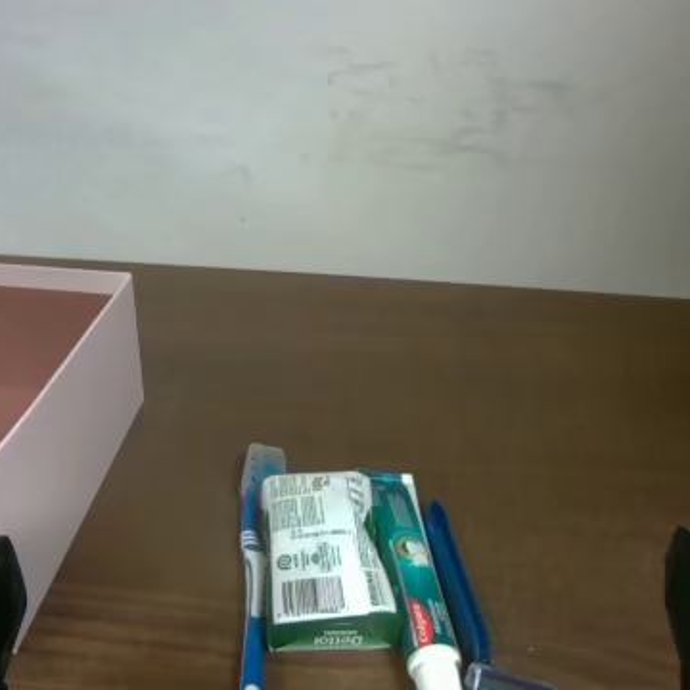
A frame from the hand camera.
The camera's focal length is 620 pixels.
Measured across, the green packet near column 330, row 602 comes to 4.8 centimeters.
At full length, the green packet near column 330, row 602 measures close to 8.3 centimeters.
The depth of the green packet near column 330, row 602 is 25.4 centimeters.
